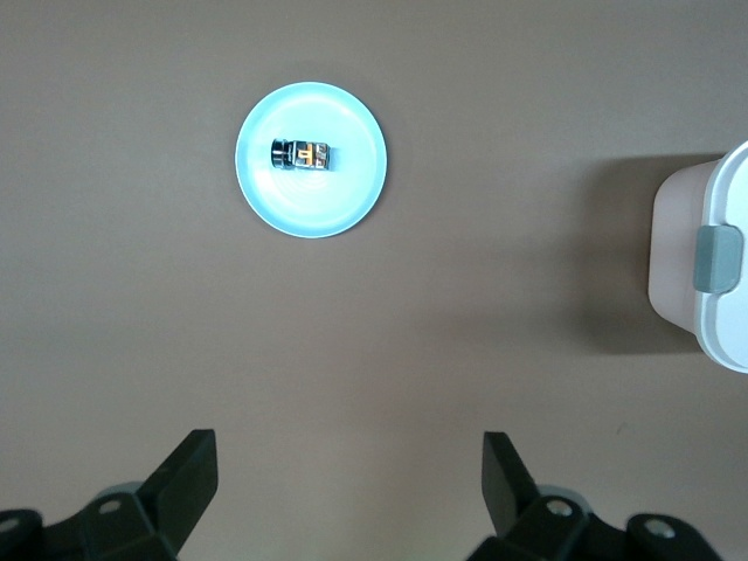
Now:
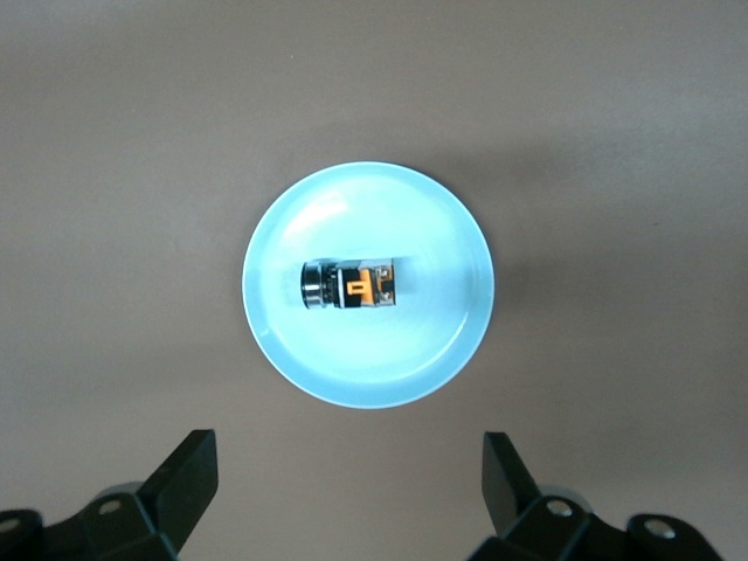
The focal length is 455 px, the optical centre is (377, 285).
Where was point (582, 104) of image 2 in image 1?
[450, 68]
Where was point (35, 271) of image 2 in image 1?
[107, 127]
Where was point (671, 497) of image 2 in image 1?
[489, 328]
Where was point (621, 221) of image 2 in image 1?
[468, 142]
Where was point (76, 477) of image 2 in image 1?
[108, 269]
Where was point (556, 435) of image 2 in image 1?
[420, 276]
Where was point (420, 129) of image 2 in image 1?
[354, 70]
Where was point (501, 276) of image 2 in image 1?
[394, 167]
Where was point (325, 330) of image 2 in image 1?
[283, 186]
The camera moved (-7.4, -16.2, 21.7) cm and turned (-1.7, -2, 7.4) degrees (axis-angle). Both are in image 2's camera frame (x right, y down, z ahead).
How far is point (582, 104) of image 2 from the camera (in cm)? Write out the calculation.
In image 1: (450, 68)
Lens distortion: small
With the camera's turn undone = (450, 68) rotated by (1.7, 2, -7.4) degrees = (437, 41)
Disparity in x = 437 - 582 = -145 px
Pixels from centre = 437 - 377 = 60 px
Depth = (focal length * move right - pixels from centre * move ahead) / disparity = (455 * (-7.4) - 60 * 21.7) / (-145) = (-3367 - 1302) / (-145) = -4669 / (-145) = 32.2 cm
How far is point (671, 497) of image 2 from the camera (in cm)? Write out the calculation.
In image 1: (489, 328)
Lens distortion: small
With the camera's turn undone = (489, 328) rotated by (1.7, 2, -7.4) degrees = (510, 299)
Disparity in y = 299 - 497 = -198 px
Pixels from centre = 299 - 285 = 14 px
Depth = (focal length * move down - pixels from centre * move ahead) / disparity = (455 * (-16.2) - 14 * 21.7) / (-198) = (-7371 - 303.8) / (-198) = -7674.8 / (-198) = 38.8 cm
